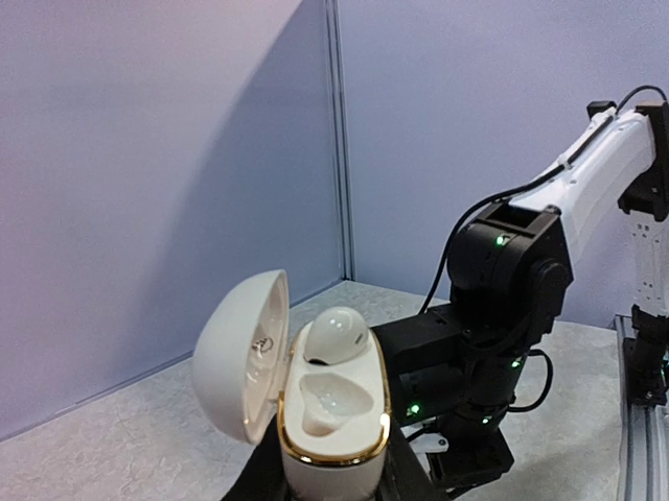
**Is the pale earbud narrow enough to be grasped by fingers that can open only to 30mm? Reply YES or NO.**
YES

**what's the camera-frame offset from the pale earbud at (338, 334) to the white lid at (240, 350) (left/right, up/down, forward/back)?**
21mm to the left, then 1mm down, then 11mm back

**Hey, the place where the white pebble-like charging case at (330, 409) is: how would the pale earbud at (338, 334) have to move to get there, in the camera's left/right, up/down and forward/back?**
2mm to the left, then 13mm down, then 13mm back

